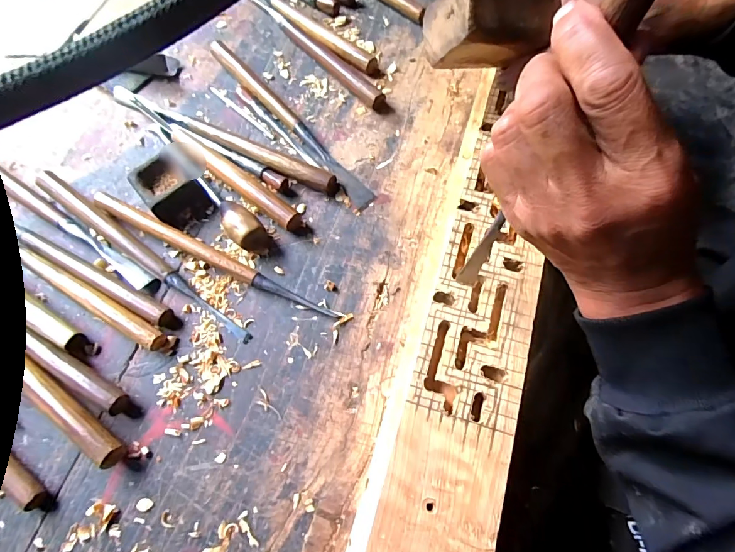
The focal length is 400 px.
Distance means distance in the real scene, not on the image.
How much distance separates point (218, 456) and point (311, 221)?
0.199 m

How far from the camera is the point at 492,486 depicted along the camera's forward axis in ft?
0.797

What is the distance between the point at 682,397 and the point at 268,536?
10.40 inches

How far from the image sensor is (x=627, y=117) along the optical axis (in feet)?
0.515

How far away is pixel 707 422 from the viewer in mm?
205

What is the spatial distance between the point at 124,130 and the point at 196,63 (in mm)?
107

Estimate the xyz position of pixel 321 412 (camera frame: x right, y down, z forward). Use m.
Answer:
(-0.033, 0.100, 0.293)

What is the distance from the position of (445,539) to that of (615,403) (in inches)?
5.14

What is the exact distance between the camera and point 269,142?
39.0 centimetres

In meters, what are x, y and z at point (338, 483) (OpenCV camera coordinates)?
(-0.020, 0.142, 0.273)

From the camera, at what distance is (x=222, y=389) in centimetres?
30.3

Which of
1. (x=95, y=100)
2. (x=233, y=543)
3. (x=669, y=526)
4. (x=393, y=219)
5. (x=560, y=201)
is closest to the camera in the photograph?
(x=560, y=201)

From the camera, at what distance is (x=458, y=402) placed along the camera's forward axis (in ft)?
0.862

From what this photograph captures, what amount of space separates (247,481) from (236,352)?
0.302 feet

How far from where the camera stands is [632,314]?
8.88 inches

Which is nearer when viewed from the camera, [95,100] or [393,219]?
[393,219]

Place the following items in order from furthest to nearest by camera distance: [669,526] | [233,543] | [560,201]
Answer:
1. [233,543]
2. [669,526]
3. [560,201]

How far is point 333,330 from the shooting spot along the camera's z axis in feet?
1.031

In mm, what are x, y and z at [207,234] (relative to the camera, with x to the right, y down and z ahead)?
(-143, -37, 358)

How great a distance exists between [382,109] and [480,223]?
0.163 m

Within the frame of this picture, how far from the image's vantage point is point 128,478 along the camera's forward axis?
0.285 meters

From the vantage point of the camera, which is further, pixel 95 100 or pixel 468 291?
pixel 95 100

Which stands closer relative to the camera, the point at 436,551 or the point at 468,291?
the point at 436,551
